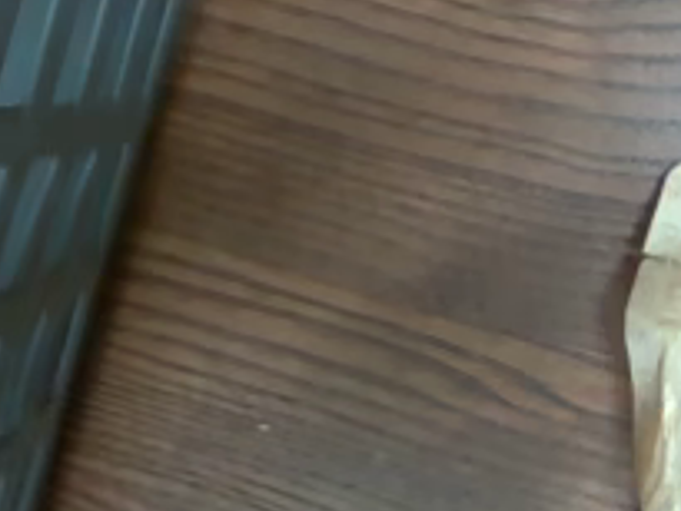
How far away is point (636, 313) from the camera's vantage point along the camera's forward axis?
0.838ft

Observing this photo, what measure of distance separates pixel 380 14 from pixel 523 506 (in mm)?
134

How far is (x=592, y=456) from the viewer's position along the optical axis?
281 millimetres

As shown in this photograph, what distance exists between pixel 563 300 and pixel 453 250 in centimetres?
3.1

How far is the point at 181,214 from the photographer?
0.979 ft

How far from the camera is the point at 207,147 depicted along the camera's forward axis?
29.4cm

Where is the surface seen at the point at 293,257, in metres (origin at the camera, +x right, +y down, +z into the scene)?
(-0.012, 0.000, 0.293)

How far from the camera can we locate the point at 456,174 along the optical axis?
28.0 centimetres

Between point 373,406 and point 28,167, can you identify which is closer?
point 28,167

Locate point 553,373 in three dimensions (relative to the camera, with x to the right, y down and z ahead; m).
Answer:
(0.055, 0.030, 0.281)

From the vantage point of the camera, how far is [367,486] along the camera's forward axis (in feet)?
0.971

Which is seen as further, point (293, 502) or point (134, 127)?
point (293, 502)

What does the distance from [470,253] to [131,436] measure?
0.107m

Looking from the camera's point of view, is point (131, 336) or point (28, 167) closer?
point (28, 167)

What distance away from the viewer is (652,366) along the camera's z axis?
251 millimetres

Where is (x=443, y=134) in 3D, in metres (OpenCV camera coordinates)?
(0.027, -0.032, 0.279)

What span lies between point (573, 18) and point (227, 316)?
12.2cm

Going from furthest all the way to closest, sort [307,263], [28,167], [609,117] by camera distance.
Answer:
[307,263] → [609,117] → [28,167]

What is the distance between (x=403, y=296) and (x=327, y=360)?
0.089 feet

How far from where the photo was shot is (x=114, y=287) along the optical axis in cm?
30.5

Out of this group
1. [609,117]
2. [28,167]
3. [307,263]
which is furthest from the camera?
[307,263]

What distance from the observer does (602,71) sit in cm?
26.8

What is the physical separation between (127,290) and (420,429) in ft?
0.290
